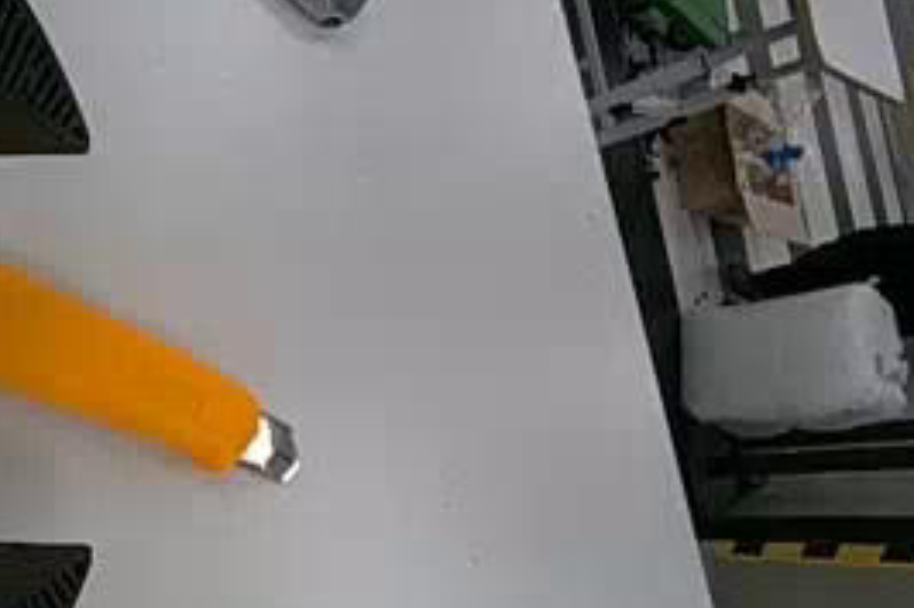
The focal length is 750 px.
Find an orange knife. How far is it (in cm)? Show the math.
Pixel: (42, 348)
Edges: (44, 404), (78, 292)
Apparent size = √((78 - 44)² + (404 - 292)²) = 117 px
Actual size ≈ 3.2 cm
Depth = focal length · actual size / apparent size = 750 · 3.2 / 117 = 20.5 cm
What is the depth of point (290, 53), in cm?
30.4
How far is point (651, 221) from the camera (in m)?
2.319
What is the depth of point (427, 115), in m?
0.360
